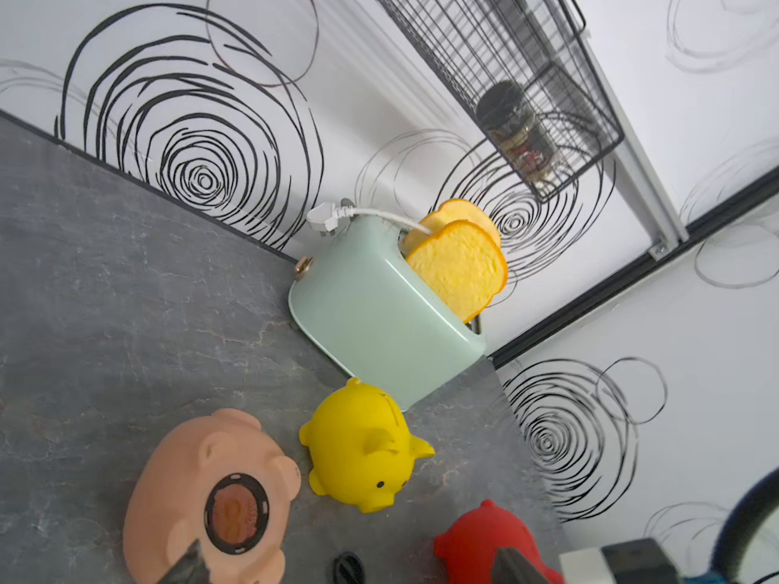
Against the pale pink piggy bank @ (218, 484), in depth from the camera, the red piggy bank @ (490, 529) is farther.
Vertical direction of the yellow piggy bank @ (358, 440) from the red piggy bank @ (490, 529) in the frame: up
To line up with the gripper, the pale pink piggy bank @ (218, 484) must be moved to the right in this image.
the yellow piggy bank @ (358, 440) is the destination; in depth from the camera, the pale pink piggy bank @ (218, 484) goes farther
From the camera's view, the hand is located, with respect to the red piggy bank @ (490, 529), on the left.
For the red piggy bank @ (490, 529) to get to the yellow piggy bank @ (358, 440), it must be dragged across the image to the left.
